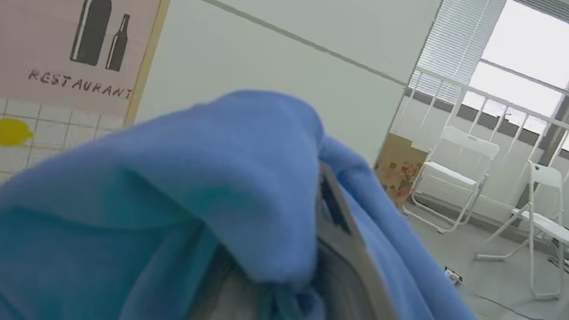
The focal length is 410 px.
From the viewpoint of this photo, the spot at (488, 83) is 3.442 m away.
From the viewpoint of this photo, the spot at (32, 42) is 0.604 m away.
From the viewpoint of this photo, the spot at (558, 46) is 3.345 m away.
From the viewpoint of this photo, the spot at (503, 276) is 2.526 m away.
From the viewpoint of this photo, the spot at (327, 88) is 1.331 m away.
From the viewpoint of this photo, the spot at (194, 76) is 1.008 m away.
